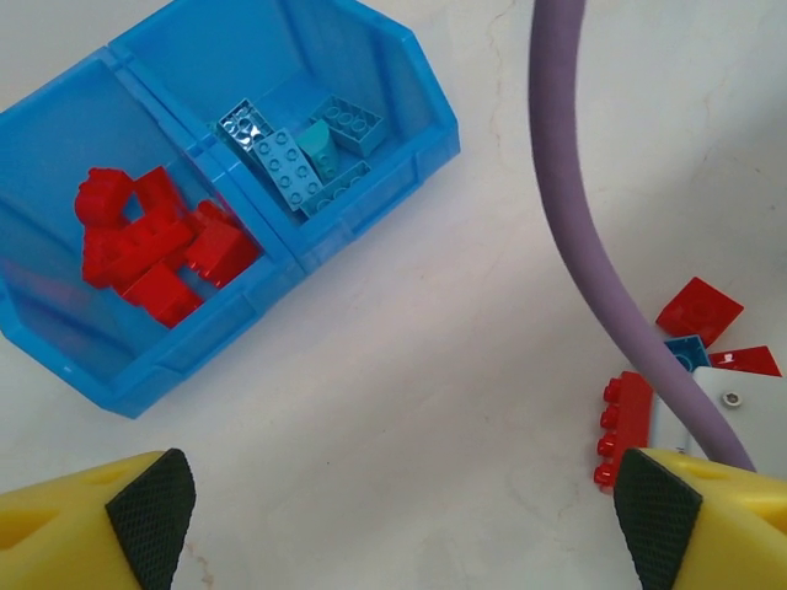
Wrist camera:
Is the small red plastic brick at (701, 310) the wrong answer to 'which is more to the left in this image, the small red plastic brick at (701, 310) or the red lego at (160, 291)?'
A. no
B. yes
B. yes

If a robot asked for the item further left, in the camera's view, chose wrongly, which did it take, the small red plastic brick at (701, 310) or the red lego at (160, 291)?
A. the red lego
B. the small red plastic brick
B. the small red plastic brick

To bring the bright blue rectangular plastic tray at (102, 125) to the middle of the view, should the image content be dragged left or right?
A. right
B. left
A. right

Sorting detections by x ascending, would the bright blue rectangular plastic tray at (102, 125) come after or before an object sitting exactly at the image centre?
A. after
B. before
B. before

